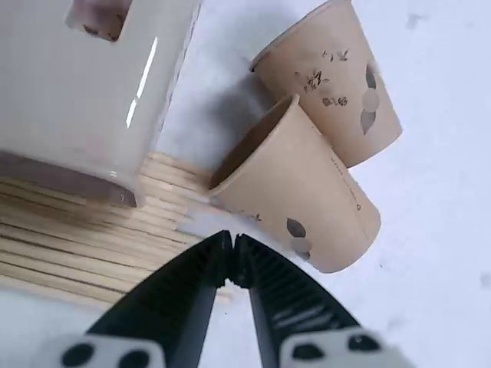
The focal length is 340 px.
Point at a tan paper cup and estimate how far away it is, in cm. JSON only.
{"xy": [284, 178], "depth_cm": 17.1}
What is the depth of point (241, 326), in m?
0.222
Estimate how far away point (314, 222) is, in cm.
18.6
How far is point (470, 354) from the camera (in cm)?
25.8
